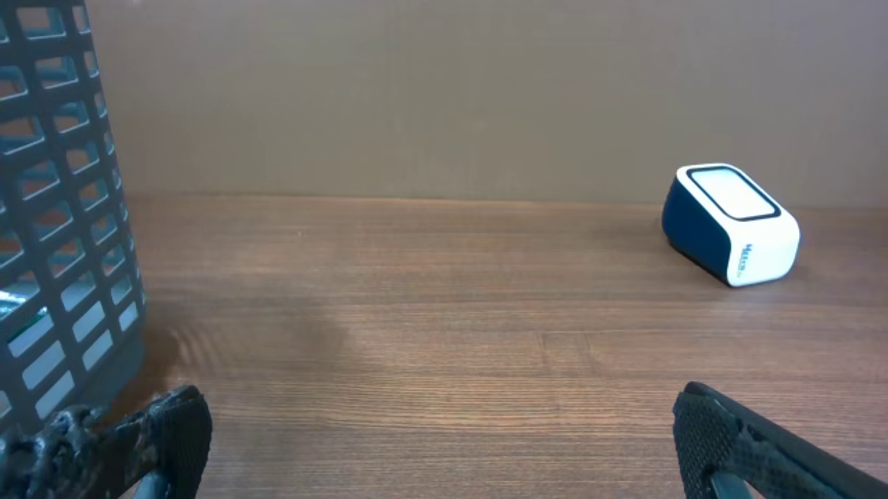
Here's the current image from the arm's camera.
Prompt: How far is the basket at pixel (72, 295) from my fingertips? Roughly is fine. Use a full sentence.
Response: Measured from the fingertips, the basket at pixel (72, 295) is 259 millimetres away.

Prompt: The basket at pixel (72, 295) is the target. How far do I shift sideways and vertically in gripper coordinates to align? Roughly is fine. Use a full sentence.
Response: The in-plane displacement from the gripper axis to the basket at pixel (72, 295) amounts to 209 millimetres to the left and 61 millimetres down.

